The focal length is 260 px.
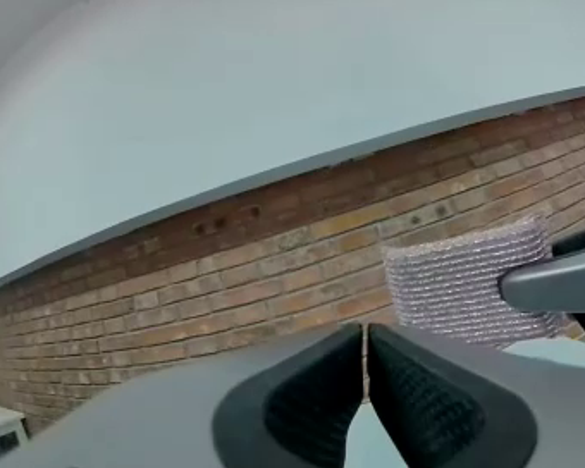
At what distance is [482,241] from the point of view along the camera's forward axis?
0.128 meters

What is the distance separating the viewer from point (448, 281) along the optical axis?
0.144 metres

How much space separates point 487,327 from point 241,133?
2.421 feet

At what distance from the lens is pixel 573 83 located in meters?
0.474

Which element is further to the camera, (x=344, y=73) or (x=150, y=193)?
(x=150, y=193)

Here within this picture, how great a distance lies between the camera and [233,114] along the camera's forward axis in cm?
74.2

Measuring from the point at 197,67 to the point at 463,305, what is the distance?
1.023 metres

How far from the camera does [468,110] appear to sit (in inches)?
22.40

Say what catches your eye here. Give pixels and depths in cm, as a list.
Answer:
- scrubber [465,276]: 13.7 cm

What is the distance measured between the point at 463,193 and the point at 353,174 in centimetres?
35.5

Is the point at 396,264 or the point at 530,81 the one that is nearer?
the point at 396,264

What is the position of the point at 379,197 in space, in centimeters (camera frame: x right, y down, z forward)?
(25.6, -10.9, 73.9)

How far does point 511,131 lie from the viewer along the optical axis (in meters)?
0.649

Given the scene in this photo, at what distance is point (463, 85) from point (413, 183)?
34.9cm

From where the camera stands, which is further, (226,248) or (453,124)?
(226,248)

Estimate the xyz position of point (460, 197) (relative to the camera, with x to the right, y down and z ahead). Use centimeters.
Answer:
(50.5, -10.5, 67.3)

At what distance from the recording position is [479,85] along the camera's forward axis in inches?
22.35

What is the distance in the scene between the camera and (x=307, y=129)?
26.63 inches
